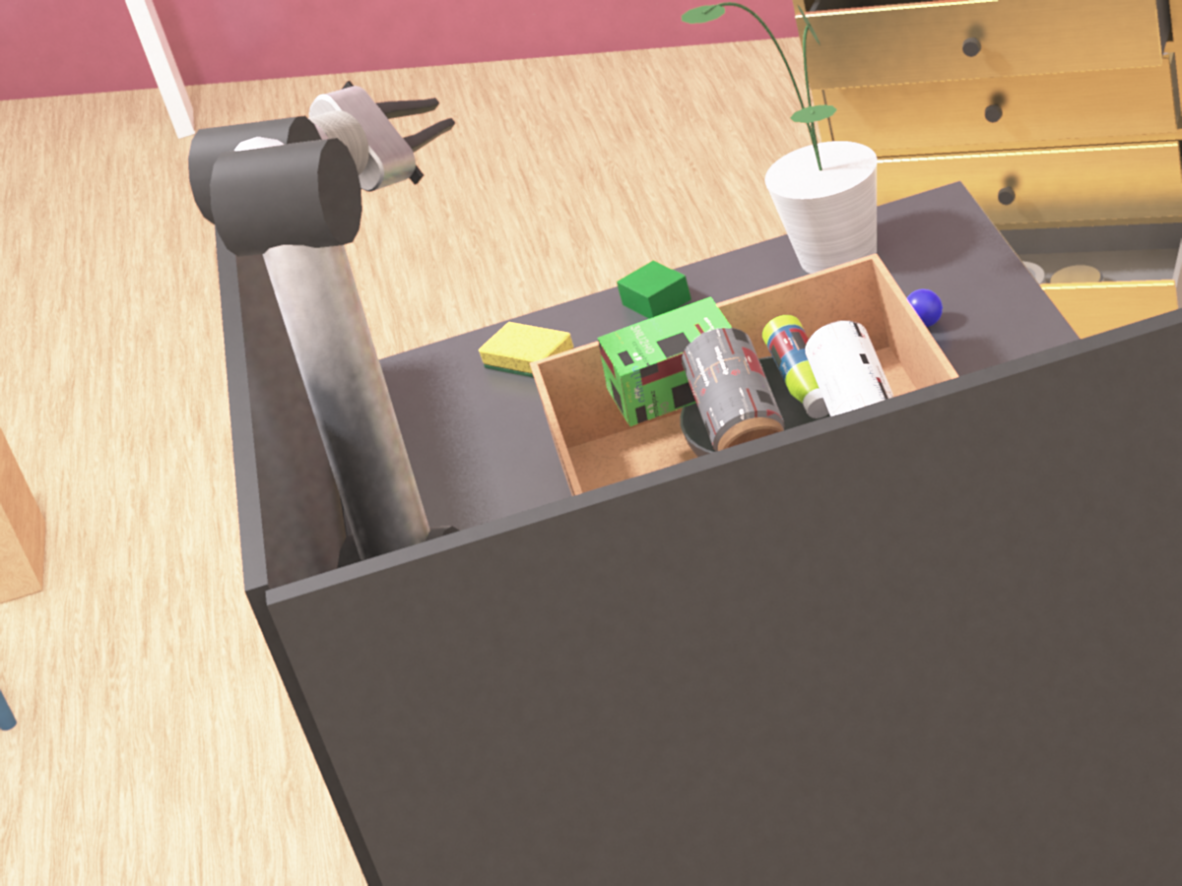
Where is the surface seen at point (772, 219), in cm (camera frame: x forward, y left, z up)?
(428.5, -34.8, 42.9)

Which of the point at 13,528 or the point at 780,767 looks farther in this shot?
the point at 13,528

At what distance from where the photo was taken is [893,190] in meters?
3.497

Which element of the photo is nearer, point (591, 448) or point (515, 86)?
point (591, 448)

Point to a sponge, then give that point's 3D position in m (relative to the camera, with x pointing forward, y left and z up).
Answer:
(522, 348), at (2.664, 0.081, 0.113)

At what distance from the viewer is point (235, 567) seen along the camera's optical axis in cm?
375.4

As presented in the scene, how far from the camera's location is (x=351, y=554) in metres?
2.195

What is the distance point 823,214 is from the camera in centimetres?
261.5

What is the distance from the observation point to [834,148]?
268.7 centimetres

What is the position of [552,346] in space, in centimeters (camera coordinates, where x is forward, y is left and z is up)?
(265.1, 4.6, 11.5)

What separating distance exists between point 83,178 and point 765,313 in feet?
10.259

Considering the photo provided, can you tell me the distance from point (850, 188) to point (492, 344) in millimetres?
465

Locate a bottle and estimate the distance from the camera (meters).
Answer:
(795, 362), 2.354 meters

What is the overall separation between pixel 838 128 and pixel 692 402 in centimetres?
119.1

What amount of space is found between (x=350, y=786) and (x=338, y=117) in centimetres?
71.8

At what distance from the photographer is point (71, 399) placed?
4.372m

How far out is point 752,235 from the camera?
4.251m

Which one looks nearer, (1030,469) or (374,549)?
(1030,469)

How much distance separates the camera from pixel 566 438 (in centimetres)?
250.2
